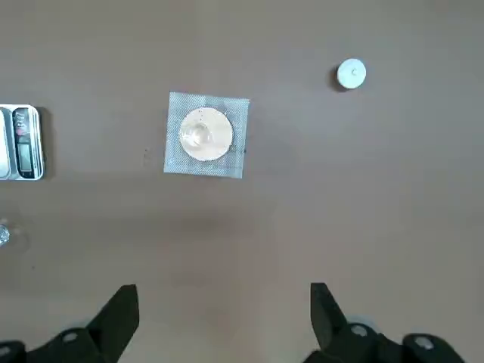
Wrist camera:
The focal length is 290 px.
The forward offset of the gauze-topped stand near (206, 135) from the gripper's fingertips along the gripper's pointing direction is 31 cm.
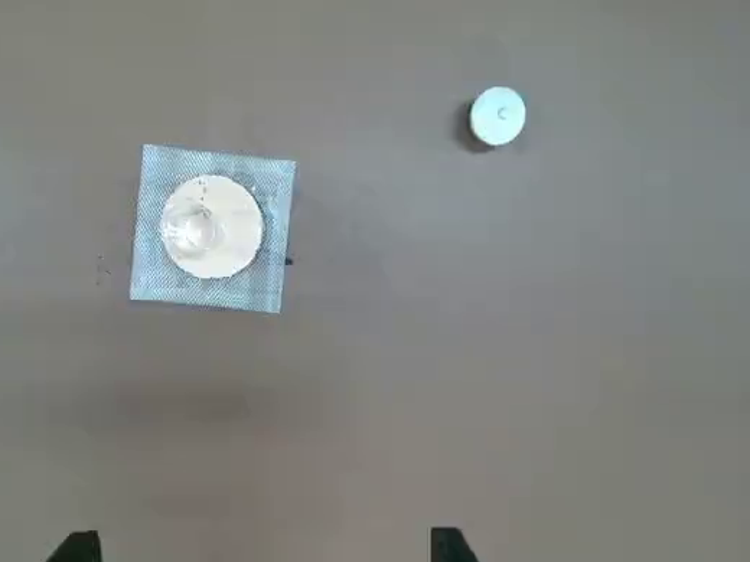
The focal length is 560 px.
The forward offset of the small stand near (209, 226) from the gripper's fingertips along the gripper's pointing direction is 31 cm.
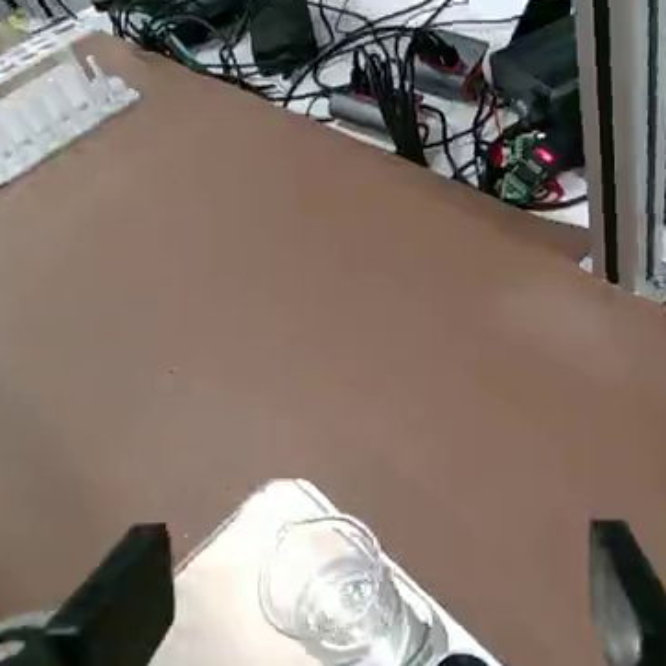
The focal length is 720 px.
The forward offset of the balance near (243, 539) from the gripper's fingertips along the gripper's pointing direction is 25 cm.
